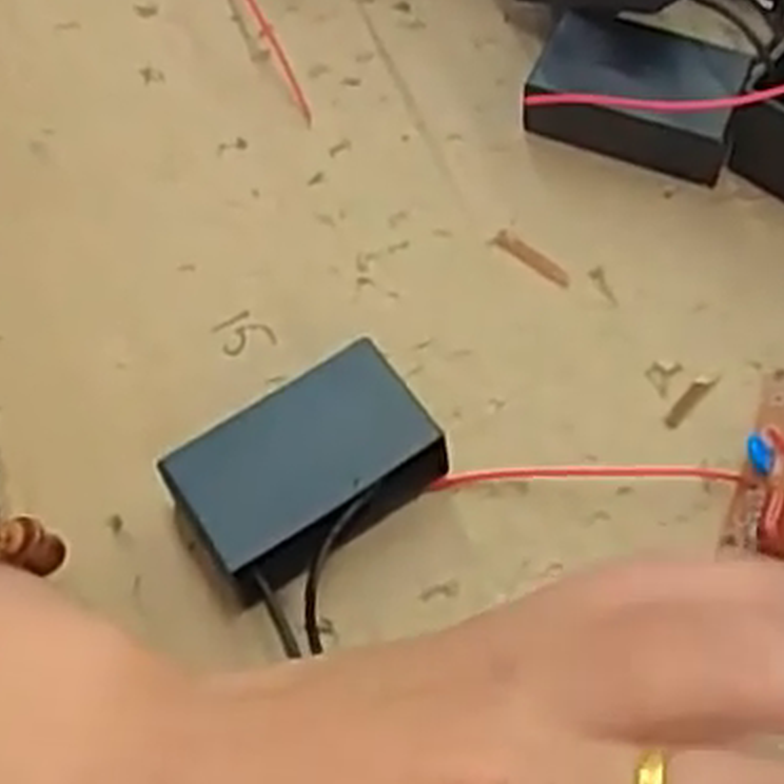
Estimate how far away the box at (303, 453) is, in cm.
25.6
